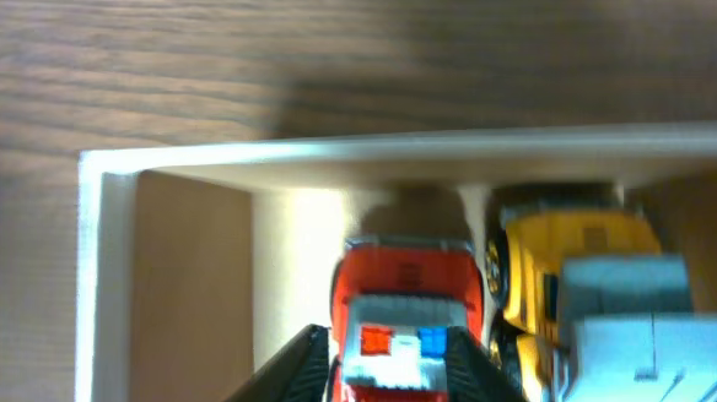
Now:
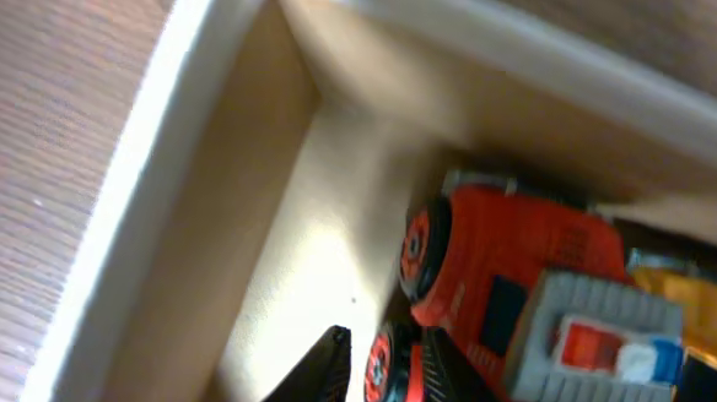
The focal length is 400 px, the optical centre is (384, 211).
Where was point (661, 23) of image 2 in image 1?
[470, 36]
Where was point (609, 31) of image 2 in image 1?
[434, 58]
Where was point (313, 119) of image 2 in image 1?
[253, 211]
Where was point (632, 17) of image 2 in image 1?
[447, 41]
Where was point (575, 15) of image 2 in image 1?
[404, 59]
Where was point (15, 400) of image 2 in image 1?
out of view
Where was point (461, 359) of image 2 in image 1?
on the gripper
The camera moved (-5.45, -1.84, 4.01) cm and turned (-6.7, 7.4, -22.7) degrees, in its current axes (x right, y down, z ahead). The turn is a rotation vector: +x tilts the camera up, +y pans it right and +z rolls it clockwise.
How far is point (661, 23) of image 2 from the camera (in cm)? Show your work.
In image 1: (470, 36)
Lens distortion: small
With the camera's turn undone = (470, 36) rotated by (6.7, -7.4, 22.7) degrees = (493, 24)
Parallax in x = 493 − 661 = -168 px
Pixels from centre = 493 − 384 = 109 px
Depth = (focal length × move right − pixels from centre × move ahead) / parallax = (400 × (-5.45) − 109 × 4.01) / (-168) = (-2180 − 437.09) / (-168) = -2617.09 / (-168) = 15.6 cm
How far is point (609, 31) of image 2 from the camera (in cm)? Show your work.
In image 1: (434, 58)
Lens distortion: small
With the camera's turn undone = (434, 58) rotated by (6.7, -7.4, 22.7) degrees = (451, 29)
Parallax in x = 451 − 609 = -158 px
Pixels from centre = 451 − 384 = 67 px
Depth = (focal length × move right − pixels from centre × move ahead) / parallax = (400 × (-5.45) − 67 × 4.01) / (-158) = (-2180 − 268.67) / (-158) = -2448.67 / (-158) = 15.5 cm
